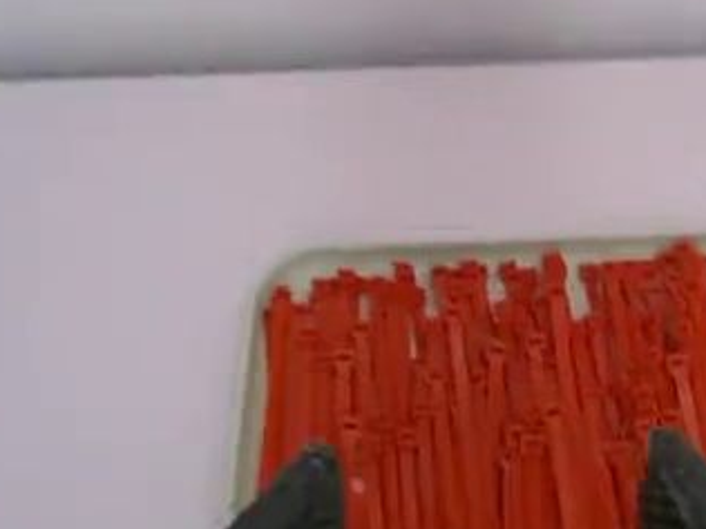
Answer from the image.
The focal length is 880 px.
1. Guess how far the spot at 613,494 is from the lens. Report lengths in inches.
Roughly 13.8 in
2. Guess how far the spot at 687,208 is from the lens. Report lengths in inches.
Roughly 17.0 in
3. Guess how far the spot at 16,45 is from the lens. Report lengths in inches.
Roughly 21.0 in
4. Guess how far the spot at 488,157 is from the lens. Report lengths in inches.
Roughly 18.2 in
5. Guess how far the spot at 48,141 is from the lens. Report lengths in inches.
Roughly 19.6 in
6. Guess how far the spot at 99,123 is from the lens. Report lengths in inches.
Roughly 19.8 in
